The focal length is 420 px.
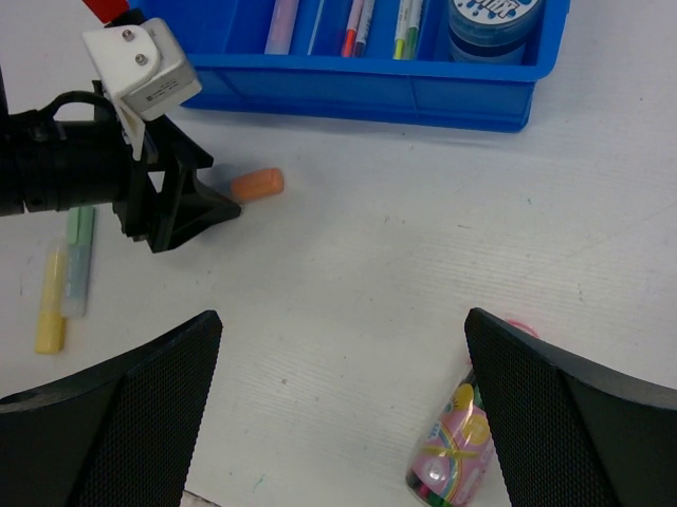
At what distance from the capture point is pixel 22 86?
496mm

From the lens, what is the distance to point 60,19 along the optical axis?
19.61 inches

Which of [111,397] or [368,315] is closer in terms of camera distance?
[111,397]

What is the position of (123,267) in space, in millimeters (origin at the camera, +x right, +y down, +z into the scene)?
(-223, 8, 411)

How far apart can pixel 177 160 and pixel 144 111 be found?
3.9 centimetres

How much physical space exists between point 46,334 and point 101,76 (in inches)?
11.80

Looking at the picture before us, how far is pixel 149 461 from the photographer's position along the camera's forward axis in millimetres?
94

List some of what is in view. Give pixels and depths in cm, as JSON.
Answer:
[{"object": "pink patterned tube", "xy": [454, 454], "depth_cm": 26.4}]

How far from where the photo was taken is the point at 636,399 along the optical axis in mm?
64

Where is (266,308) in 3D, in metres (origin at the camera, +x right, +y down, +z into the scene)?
(-0.070, 0.043, 0.363)

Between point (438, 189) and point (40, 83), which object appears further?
point (40, 83)

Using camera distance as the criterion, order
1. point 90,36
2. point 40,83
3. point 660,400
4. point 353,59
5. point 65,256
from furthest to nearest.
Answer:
point 40,83
point 65,256
point 353,59
point 90,36
point 660,400

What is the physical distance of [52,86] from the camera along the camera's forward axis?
483mm

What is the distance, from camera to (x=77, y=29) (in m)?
0.49

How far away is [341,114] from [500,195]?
0.505ft

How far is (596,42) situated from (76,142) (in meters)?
0.39

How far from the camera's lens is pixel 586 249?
0.993 ft

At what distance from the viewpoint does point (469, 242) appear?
0.33 metres
